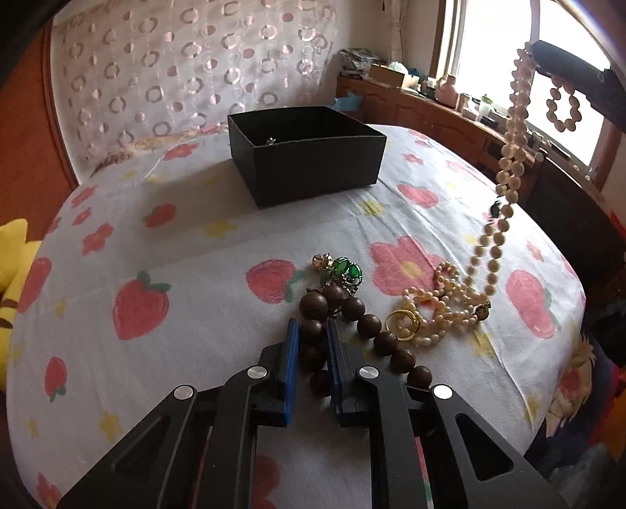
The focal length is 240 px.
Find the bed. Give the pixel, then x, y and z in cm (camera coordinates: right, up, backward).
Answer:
(187, 242), at (-9.6, 1.8, -16.8)

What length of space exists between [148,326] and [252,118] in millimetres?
240

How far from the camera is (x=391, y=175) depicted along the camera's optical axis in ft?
0.85

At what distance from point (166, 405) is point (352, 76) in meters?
2.34

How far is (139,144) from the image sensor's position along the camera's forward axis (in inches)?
35.31

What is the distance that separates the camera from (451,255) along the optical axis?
17.8cm

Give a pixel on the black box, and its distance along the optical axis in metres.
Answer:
(309, 156), 0.178 metres

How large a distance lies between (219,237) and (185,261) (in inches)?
1.29

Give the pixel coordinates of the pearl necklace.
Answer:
(504, 188)

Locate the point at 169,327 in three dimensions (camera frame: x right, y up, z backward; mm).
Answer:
(-86, -36, -123)

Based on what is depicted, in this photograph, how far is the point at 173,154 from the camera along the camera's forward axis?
0.912 feet

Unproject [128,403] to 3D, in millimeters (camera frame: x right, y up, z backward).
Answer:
(-103, -76, -87)

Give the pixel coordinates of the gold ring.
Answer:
(405,323)

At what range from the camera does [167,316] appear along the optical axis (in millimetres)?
127

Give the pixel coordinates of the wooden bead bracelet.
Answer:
(344,333)

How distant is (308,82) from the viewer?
163.1cm

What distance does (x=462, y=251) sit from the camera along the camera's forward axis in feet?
0.60

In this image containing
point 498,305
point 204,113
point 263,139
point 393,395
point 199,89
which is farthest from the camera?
point 204,113

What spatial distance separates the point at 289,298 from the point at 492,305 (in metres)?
0.15

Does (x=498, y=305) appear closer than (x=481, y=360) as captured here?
No

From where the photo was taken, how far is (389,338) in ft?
0.39

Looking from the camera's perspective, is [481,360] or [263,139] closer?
[481,360]
